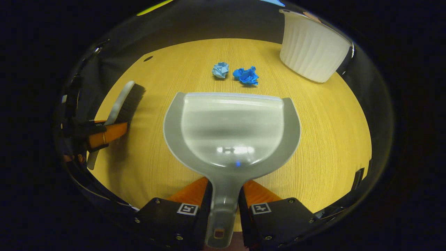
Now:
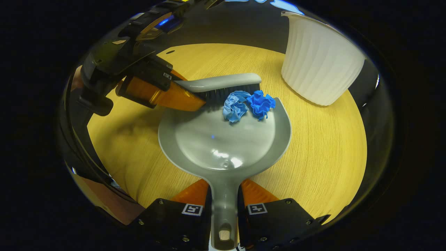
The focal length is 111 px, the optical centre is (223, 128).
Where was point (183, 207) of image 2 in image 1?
on the gripper
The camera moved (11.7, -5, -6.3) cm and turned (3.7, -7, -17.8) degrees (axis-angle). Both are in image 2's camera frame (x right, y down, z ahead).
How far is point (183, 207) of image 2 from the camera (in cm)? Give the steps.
Same point in image 1: it moves with the camera, so can't triangulate
Depth ≈ 6.4 cm
